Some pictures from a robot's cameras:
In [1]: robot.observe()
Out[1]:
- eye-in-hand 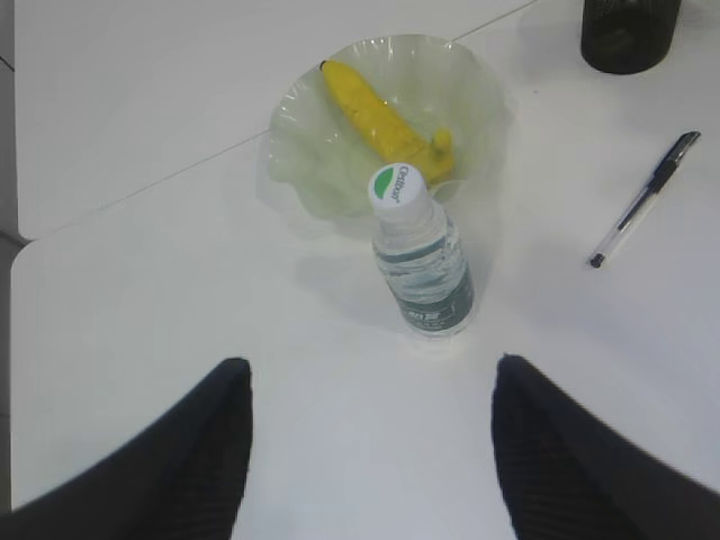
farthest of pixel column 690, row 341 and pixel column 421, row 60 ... pixel column 421, row 60
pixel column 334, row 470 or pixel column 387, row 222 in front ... pixel column 387, row 222
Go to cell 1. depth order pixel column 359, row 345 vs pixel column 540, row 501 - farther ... pixel column 359, row 345
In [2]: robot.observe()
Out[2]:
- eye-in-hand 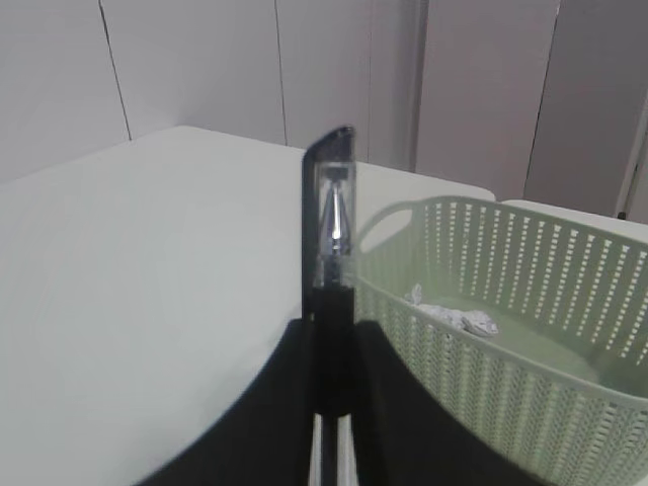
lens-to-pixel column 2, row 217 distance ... 60.7 centimeters
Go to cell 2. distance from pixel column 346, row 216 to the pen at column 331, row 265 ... 1.2 centimeters
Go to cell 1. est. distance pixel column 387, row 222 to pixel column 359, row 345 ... 17.4 centimeters
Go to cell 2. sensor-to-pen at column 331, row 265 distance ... 11.2 centimeters
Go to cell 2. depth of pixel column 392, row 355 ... 9.8 centimeters
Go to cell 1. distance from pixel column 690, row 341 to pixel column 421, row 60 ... 34.1 centimeters
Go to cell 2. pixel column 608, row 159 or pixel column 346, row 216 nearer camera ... pixel column 346, row 216
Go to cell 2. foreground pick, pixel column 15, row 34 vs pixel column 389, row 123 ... pixel column 15, row 34
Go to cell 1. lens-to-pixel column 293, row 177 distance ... 51.0 centimeters
